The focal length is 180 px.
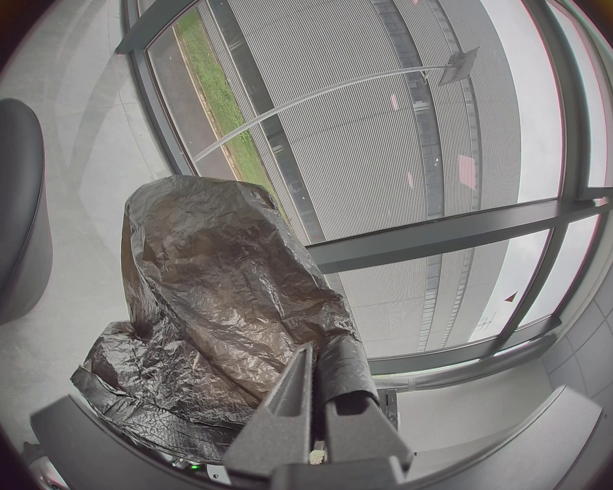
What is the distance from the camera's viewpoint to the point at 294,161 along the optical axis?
0.683 m

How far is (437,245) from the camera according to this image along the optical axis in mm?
592

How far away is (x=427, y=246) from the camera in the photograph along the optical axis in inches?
23.89

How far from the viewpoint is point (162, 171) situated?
0.647 metres
